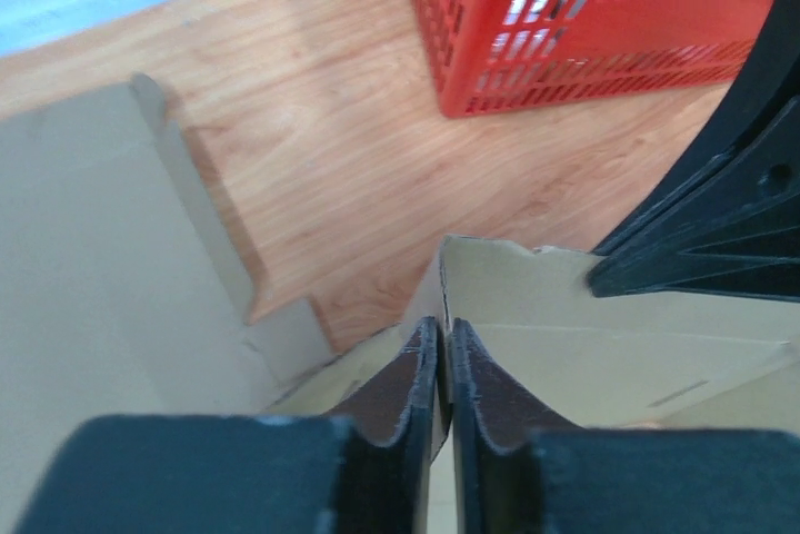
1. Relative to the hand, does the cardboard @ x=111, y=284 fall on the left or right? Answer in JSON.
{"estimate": "left"}
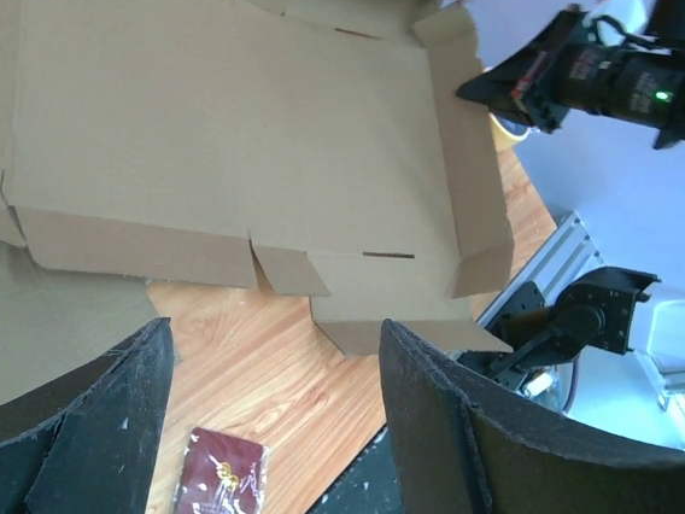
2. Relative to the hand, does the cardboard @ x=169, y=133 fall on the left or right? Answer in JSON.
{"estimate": "left"}
